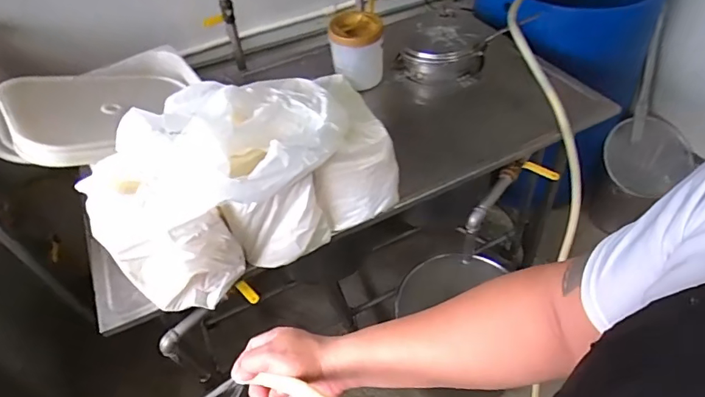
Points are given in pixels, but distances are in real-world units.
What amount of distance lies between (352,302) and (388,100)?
855mm

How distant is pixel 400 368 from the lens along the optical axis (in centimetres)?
49.1

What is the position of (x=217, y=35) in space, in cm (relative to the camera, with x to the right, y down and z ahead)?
(-45.6, -55.3, 161.3)

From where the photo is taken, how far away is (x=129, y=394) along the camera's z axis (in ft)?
5.005

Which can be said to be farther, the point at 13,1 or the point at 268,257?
the point at 13,1

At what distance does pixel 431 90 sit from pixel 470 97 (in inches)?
4.10

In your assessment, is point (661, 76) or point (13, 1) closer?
point (13, 1)

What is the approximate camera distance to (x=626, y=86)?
1613mm

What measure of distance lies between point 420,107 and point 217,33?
0.777 metres

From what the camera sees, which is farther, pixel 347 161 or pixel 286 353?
pixel 347 161

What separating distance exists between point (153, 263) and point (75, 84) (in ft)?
1.777

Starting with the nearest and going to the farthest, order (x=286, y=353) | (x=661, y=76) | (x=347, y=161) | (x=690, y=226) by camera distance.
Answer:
1. (x=690, y=226)
2. (x=286, y=353)
3. (x=347, y=161)
4. (x=661, y=76)

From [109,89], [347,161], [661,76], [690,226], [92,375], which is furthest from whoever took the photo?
[661,76]

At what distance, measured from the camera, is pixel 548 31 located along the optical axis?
1356mm

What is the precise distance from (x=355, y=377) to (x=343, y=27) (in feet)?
3.036

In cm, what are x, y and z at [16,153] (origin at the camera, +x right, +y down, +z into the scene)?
(-63.4, -8.4, 89.9)

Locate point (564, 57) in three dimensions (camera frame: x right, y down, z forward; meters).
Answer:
(0.651, -0.434, 1.467)

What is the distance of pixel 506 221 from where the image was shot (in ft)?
5.790

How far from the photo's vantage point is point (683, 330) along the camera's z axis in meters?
0.223

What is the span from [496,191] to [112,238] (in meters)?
0.819

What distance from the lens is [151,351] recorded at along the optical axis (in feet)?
5.133

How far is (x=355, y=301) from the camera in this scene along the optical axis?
1.854 m

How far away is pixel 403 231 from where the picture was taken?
5.419ft
